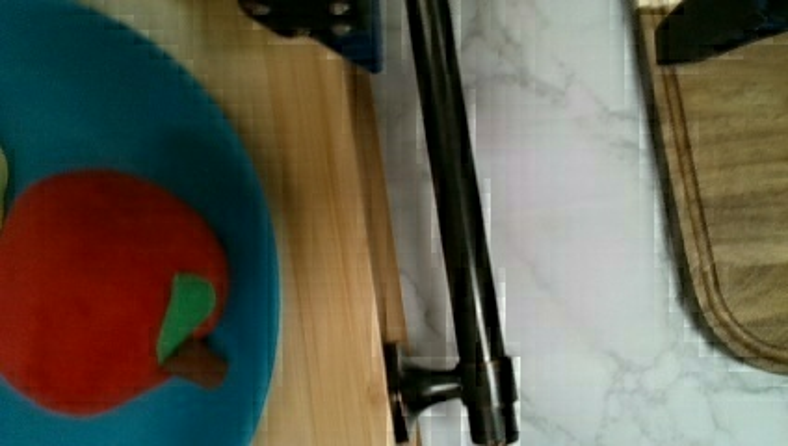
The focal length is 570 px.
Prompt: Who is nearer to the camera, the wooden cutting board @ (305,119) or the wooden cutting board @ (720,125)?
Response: wooden cutting board @ (305,119)

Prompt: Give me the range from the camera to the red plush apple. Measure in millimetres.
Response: 155

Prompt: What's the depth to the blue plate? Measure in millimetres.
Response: 227

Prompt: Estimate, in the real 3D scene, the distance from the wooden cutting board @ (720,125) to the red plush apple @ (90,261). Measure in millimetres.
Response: 327

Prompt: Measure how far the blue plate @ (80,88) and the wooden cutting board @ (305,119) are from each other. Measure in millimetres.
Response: 89

